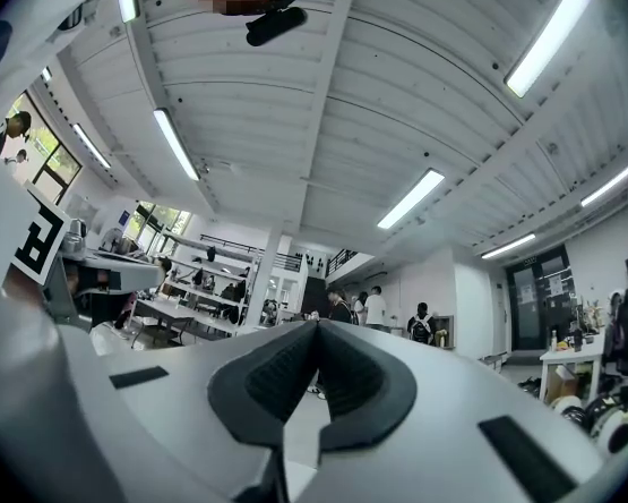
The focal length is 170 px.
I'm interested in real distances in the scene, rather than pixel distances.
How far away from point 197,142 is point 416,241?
442.5 centimetres

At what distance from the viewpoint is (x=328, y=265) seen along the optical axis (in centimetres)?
541.6

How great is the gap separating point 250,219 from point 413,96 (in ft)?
11.154

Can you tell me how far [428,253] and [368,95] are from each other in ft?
12.267

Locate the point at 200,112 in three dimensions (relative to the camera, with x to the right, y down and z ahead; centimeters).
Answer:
(-139.6, -163.6, 145.9)

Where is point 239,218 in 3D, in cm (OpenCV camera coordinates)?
(-160.8, -69.8, 345.2)

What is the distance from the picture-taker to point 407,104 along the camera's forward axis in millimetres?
1129

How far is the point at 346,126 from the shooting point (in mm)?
1503

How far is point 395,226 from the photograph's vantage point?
301.6cm

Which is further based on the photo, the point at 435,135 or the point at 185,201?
the point at 185,201

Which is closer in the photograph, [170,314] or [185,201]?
[170,314]

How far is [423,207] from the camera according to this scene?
2.407 m

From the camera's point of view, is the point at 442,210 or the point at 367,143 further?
the point at 442,210

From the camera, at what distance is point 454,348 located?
95.84 inches

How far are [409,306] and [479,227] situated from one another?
8.032 feet

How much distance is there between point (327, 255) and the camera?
17.864 feet

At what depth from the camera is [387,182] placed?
6.964 ft

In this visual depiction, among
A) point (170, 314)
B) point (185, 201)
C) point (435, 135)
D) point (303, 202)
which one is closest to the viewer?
point (435, 135)

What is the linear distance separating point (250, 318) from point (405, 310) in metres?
3.615

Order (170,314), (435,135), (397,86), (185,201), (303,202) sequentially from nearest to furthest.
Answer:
(397,86) → (435,135) → (170,314) → (303,202) → (185,201)

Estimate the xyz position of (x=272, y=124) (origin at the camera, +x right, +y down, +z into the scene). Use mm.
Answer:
(-482, -1410, 1580)

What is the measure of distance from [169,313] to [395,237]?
13.161 feet

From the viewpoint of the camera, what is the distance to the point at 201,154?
2.088 metres
